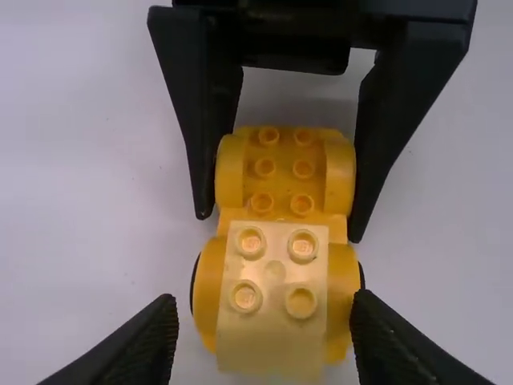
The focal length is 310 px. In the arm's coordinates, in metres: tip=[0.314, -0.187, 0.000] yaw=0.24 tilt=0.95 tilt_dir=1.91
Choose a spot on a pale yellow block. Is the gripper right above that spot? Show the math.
Pale yellow block: at (273, 344)
Spot straight below the gripper: (264, 309)
Offset right in the picture ≈ 0.003 m
Offset up in the picture ≈ -0.010 m
Picture right, in the arm's axes = (cos(yaw), sin(yaw)) = (cos(0.24), sin(0.24)) = (0.971, 0.238)
Picture up, in the arm's axes = (-sin(yaw), cos(yaw)) = (-0.238, 0.971)
Move = offset right × picture right + offset up × picture up = 0.003 × (0.971, 0.238) + (-0.010) × (-0.238, 0.971) = (0.005, -0.009) m
Goal = tip + move = (0.314, -0.187) + (0.005, -0.009) = (0.319, -0.196) m
Length of the move = √(0.005² + (-0.009)²) = 0.010 m
Lined up (within 0.02 m)? 0.010 < 0.02, so yes
